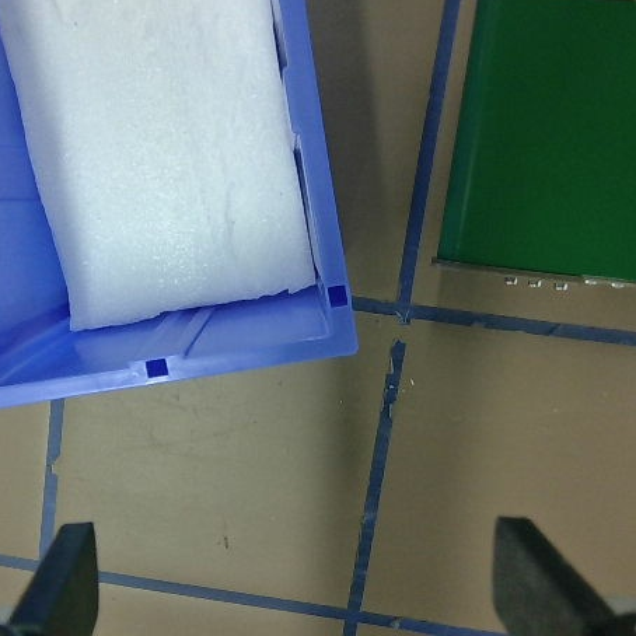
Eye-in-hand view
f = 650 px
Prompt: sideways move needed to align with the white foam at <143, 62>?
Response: Left 7.5 cm

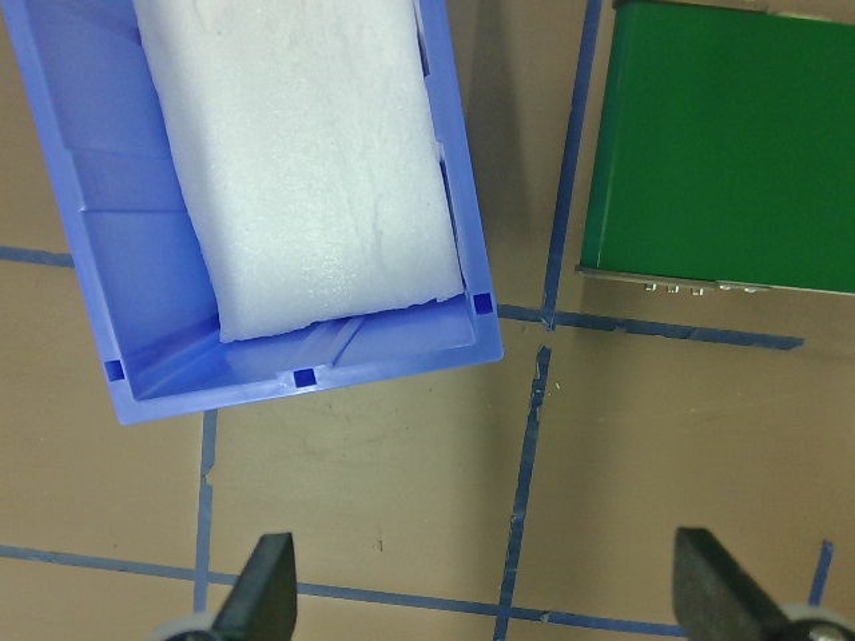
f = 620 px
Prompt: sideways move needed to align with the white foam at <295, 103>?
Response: Left 10.0 cm

